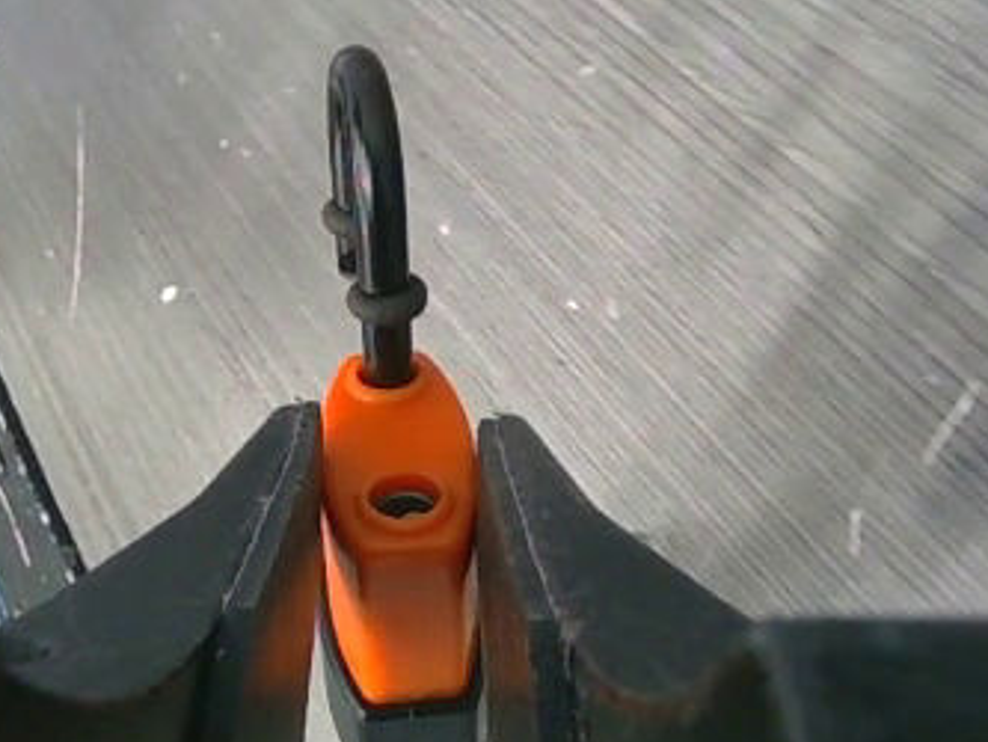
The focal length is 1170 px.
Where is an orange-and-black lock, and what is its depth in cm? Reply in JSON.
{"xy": [396, 431], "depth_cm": 14.8}
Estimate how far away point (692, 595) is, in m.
0.087
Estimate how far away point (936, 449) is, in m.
0.197
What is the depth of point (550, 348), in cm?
26.2
